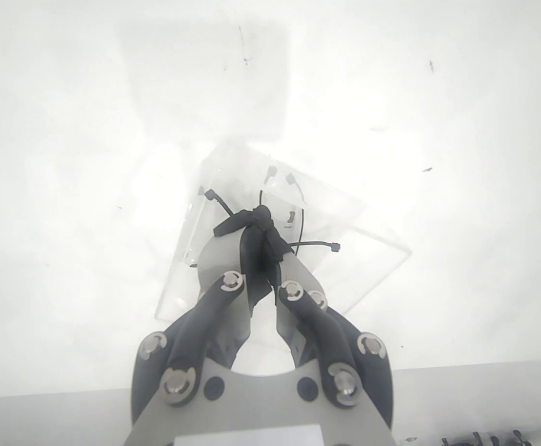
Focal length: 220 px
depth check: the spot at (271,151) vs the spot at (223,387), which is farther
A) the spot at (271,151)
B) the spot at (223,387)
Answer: A)
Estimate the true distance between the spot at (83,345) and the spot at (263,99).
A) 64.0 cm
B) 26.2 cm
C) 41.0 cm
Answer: B)
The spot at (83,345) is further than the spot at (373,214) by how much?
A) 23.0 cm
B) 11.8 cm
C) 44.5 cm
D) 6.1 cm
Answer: D)
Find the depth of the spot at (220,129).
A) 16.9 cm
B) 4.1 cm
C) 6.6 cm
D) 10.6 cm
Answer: D)
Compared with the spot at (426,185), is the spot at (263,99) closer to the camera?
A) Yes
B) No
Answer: A)
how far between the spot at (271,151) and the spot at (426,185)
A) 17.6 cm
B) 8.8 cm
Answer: B)
